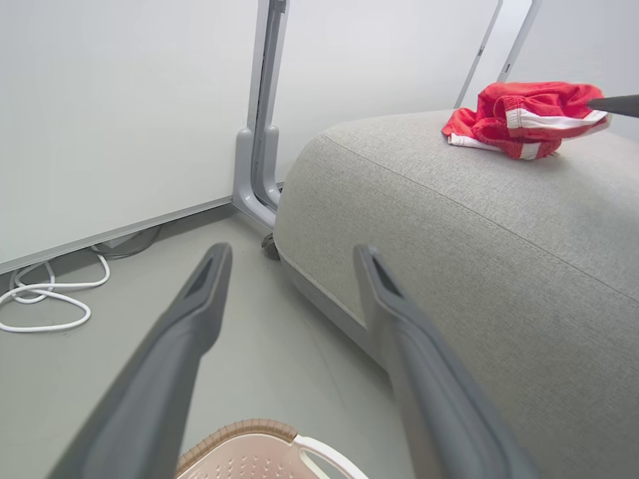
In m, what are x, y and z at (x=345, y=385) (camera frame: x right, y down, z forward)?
(0.043, 0.236, 0.530)

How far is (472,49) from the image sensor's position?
1.263 m

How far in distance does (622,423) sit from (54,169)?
74.3 cm

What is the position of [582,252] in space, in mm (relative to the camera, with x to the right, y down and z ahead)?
(248, 12, 310)

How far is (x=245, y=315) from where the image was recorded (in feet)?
1.967

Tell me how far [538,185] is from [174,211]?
632 millimetres

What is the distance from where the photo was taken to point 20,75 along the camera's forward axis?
1.235ft

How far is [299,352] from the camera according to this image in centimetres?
56.0

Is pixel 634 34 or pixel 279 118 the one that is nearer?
pixel 279 118

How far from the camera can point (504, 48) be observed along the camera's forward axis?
1.239 metres

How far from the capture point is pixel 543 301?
1.018 feet

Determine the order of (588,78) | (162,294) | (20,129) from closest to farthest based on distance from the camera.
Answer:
(20,129) < (162,294) < (588,78)

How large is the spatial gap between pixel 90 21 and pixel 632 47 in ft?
4.739

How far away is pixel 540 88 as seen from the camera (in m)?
0.415

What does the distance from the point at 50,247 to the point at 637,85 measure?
1.615 meters

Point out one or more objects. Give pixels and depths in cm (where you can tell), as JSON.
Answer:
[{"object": "pale white wall panel", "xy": [46, 119], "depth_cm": 42.2}, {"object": "white cable", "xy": [42, 303]}, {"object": "grey metal upright post", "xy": [264, 100], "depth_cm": 69.4}]

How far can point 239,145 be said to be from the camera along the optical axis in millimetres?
703

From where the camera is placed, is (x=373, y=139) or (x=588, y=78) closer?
(x=373, y=139)
